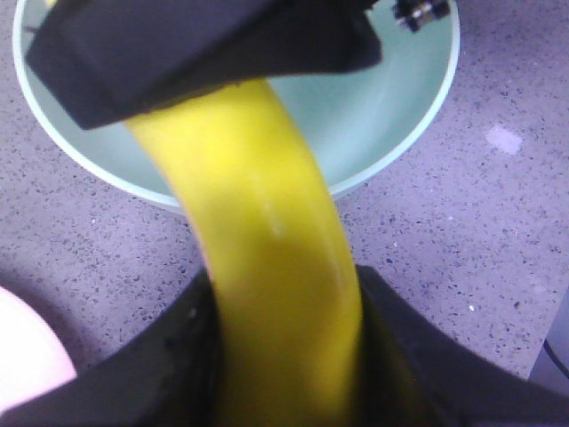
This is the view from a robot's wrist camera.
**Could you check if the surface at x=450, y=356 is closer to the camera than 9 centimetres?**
Yes.

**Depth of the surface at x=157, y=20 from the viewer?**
Roughly 8.7 centimetres.

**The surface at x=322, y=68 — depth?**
Roughly 11.5 centimetres.

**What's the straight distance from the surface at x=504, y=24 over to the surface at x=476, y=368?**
Roughly 32.6 centimetres.

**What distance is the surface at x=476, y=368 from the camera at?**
Roughly 6.9 centimetres.

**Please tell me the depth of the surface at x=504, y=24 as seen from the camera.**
Roughly 32.5 centimetres.

